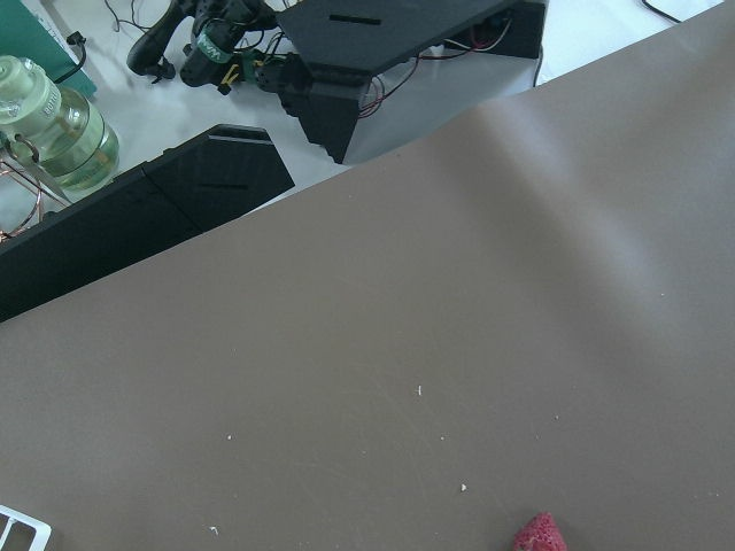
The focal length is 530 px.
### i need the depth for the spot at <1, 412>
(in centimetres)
approx. 43.4 centimetres

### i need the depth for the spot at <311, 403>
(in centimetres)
approx. 39.9 centimetres

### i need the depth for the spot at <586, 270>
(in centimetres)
approx. 40.5 centimetres

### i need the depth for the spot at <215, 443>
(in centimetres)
approx. 39.9 centimetres

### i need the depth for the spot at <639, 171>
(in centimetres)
approx. 42.8 centimetres

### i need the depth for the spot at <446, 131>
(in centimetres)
approx. 46.3 centimetres

